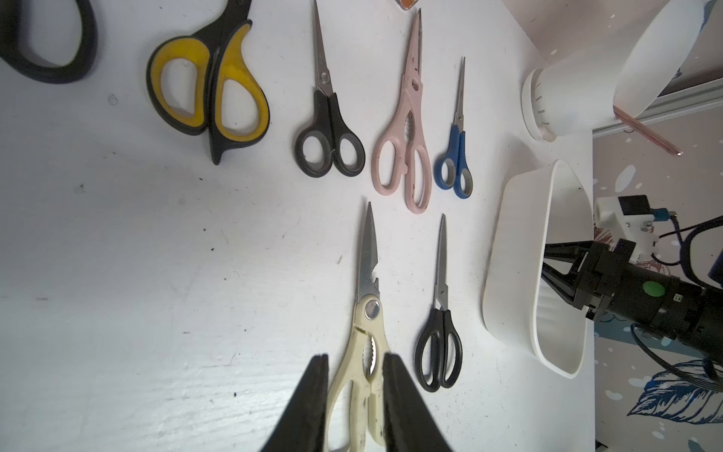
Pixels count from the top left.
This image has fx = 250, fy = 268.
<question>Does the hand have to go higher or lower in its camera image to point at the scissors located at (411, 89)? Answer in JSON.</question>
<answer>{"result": "up"}</answer>
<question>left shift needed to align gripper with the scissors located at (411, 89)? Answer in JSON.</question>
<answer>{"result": false}</answer>
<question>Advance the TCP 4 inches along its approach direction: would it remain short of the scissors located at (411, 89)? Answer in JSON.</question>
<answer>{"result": true}</answer>
